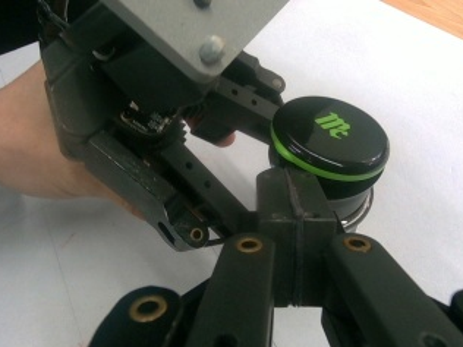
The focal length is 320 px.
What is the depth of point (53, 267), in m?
0.212
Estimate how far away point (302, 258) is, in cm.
7.4
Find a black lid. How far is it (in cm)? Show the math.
Position in the image: (328, 138)
Opposite edges: (276, 112), (383, 165)
Span in pixels = sqrt((383 - 276)**2 + (165 - 112)**2) = 119 px
True span ~ 4.0 cm
Distance from the camera = focal length * true span / span in pixels = 320 * 4.0 / 119 = 10.8 cm
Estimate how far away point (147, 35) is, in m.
0.065
